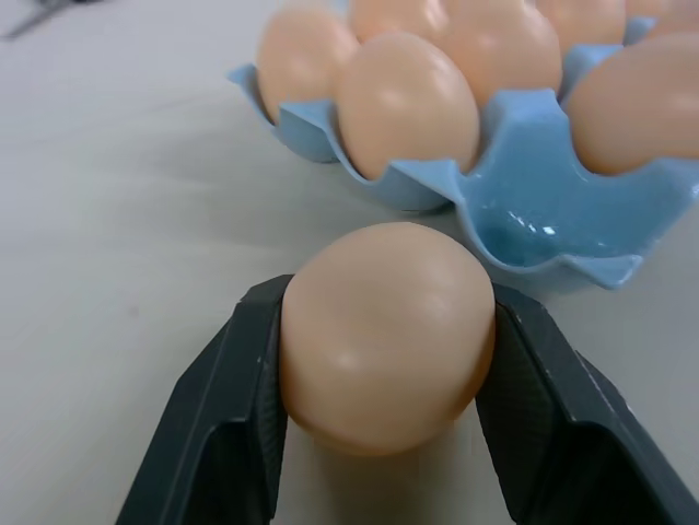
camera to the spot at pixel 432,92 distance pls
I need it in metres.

Approx. 0.118 meters.

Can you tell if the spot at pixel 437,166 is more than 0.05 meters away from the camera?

Yes.

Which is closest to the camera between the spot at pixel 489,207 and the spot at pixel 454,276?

The spot at pixel 454,276.

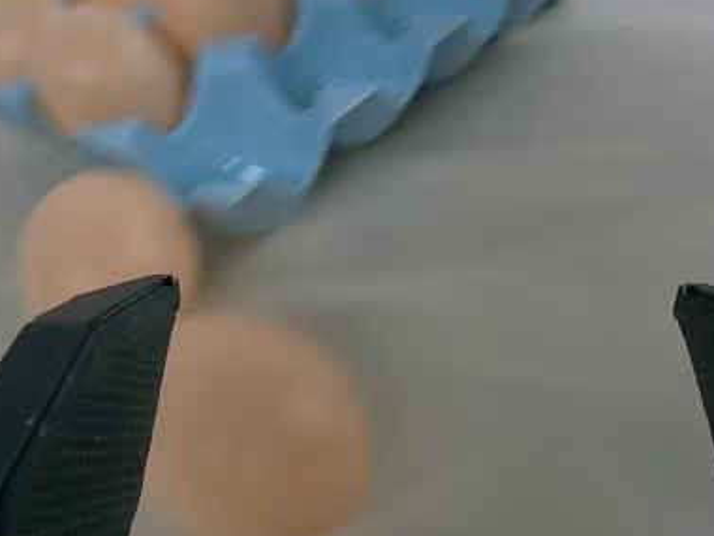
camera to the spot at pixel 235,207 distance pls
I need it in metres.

Approx. 0.181 meters.

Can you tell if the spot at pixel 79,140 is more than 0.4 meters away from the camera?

No.

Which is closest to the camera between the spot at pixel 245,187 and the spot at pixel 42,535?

The spot at pixel 42,535.

